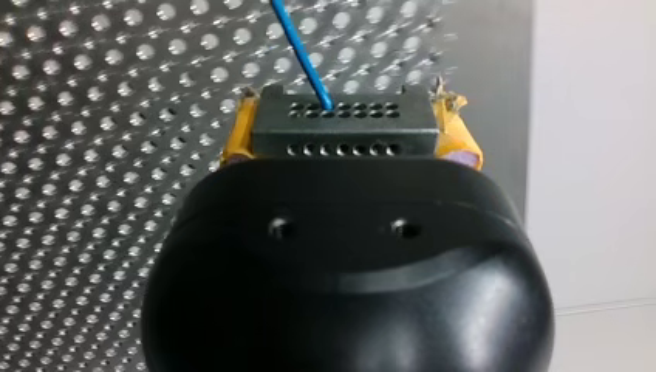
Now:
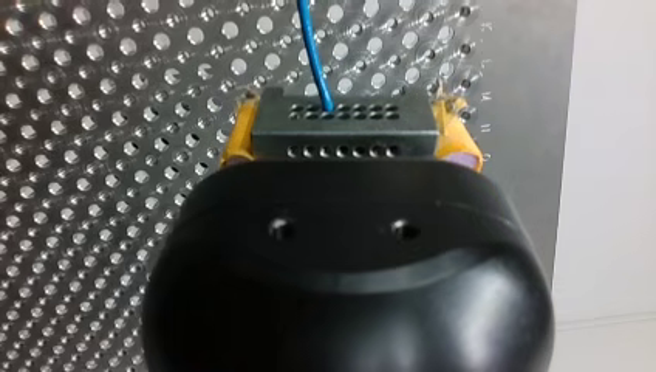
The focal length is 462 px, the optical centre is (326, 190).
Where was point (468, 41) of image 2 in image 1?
[435, 49]
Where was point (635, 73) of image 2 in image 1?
[600, 73]
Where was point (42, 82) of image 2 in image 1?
[33, 91]
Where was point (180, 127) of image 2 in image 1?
[166, 132]
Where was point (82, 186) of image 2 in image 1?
[75, 187]
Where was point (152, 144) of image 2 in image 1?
[139, 148]
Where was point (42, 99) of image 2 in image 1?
[34, 106]
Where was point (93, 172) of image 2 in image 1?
[85, 174]
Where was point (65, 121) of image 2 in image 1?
[57, 126]
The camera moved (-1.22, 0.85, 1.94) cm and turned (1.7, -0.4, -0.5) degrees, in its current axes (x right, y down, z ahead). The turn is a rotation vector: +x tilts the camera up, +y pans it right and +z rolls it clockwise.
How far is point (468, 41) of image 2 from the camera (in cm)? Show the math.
Match in image 1: (435, 49)
Lens distortion: small
Without the rotation = (435, 49) rotated by (-1.7, 0.4, 0.5) degrees = (439, 65)
Parallax in x = 439 - 468 = -29 px
Pixels from centre = 439 - 326 = 113 px
Depth = (focal length * move right - pixels from centre * move ahead) / parallax = (462 * (-1.22) - 113 * 1.94) / (-29) = (-563.64 - 219.22) / (-29) = -782.86 / (-29) = 27.0 cm
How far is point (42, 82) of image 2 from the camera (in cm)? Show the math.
Match in image 1: (33, 91)
Lens distortion: small
Without the rotation = (33, 91) rotated by (-1.7, 0.4, 0.5) degrees = (40, 103)
Parallax in y = 103 - 82 = 21 px
Pixels from centre = 103 - 190 = -87 px
Depth = (focal length * move down - pixels from centre * move ahead) / parallax = (462 * 0.85 - (-87) * 1.94) / 21 = (392.7 - (-168.78)) / 21 = 561.48 / 21 = 26.7 cm
